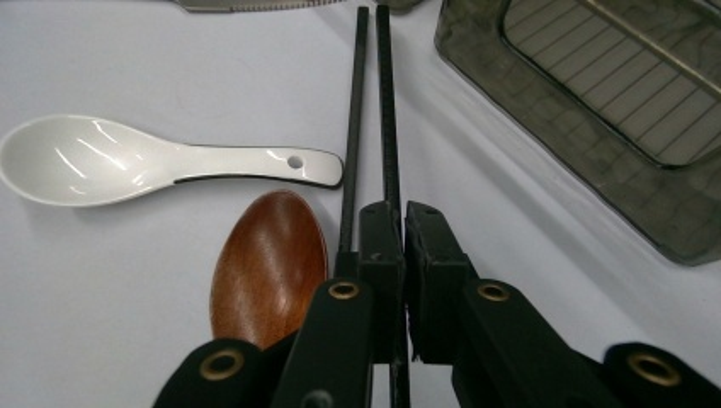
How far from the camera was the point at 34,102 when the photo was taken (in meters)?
0.183

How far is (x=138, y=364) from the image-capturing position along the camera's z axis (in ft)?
0.427

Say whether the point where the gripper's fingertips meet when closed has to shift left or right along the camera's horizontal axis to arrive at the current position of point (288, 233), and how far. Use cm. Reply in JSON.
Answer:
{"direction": "left", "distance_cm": 3.5}

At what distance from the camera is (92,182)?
14.8 cm

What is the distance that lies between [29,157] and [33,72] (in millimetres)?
77

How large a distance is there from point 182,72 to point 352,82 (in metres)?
0.088

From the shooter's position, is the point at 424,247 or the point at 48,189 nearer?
the point at 424,247

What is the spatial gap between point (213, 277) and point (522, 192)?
127mm

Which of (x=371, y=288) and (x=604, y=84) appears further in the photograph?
(x=604, y=84)

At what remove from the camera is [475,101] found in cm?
17.4

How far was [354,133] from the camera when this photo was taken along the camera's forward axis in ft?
0.546

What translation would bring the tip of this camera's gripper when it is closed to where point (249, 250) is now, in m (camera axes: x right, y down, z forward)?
(-0.049, 0.010, 0.022)

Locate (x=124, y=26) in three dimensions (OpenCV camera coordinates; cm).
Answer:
(-13.0, -9.9, 20.3)

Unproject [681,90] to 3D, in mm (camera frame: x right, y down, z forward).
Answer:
(151, -53, 173)

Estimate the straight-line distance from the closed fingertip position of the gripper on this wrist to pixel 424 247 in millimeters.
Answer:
35

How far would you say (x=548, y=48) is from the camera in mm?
183

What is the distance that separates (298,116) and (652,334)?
16.4 centimetres

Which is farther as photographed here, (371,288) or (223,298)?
(223,298)

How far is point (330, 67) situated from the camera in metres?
0.186

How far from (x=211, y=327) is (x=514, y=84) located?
0.492ft

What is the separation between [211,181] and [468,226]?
0.111m

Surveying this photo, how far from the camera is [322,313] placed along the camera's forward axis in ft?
0.206

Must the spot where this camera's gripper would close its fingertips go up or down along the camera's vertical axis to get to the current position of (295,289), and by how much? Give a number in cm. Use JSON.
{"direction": "down", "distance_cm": 2.3}

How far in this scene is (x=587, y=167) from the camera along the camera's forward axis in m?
0.148

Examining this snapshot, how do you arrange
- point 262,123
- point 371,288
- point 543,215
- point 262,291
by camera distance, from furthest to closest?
point 262,123 → point 543,215 → point 262,291 → point 371,288

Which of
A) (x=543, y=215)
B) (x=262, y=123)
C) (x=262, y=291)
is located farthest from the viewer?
(x=262, y=123)

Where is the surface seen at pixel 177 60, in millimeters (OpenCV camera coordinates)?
(-95, -75, 191)
